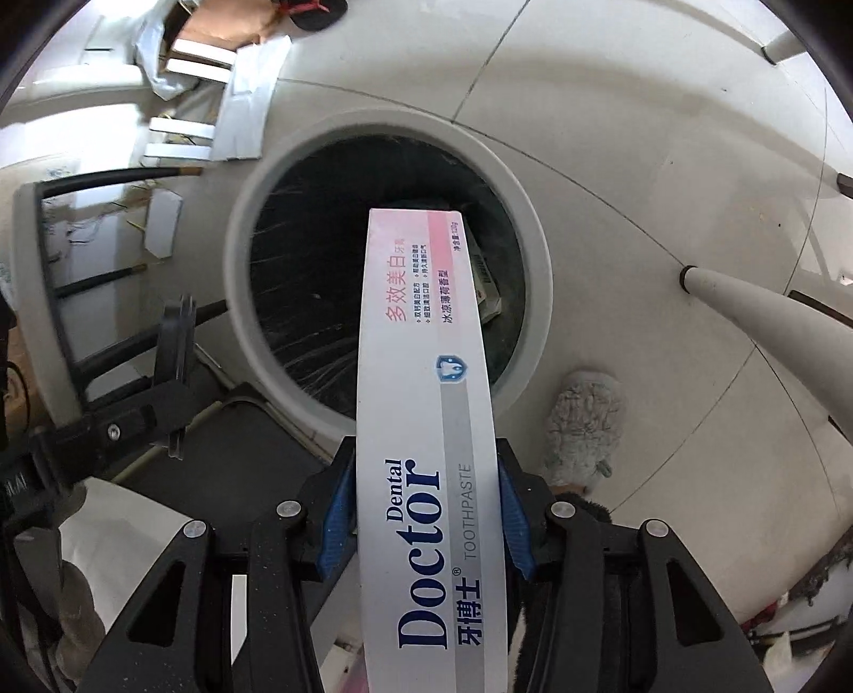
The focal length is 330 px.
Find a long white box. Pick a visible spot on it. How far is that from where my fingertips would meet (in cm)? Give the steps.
Where the fingertips would meet: pixel (425, 451), depth ≈ 12.9 cm
Long white box: pixel (431, 537), depth ≈ 8.3 cm
Forward = object depth - fingertip depth = 8.3 - 12.9 = -4.6 cm
Right of the fingertips ≈ 0.1 cm
Down from the fingertips ≈ 1.3 cm
Straight-line distance = √(forward² + right² + down²) = √((-4.6)² + 0.1² + 1.3²) = 4.8 cm
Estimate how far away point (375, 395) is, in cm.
10.5
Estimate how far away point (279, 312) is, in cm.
26.0
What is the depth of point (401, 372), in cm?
10.8
